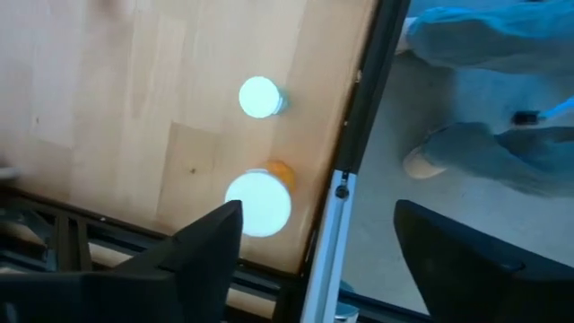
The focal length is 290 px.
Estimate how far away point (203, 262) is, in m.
0.08
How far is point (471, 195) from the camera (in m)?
0.64
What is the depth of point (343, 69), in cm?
23.6
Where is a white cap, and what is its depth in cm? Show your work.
Location: (257, 188)
Endpoints: (244, 174), (277, 231)
Span in the image = √((277 − 244)² + (231 − 174)²) = 66 px
Actual span ≈ 4.4 cm
Depth = focal length × actual span / span in the image = 290 × 4.4 / 66 = 19.3 cm
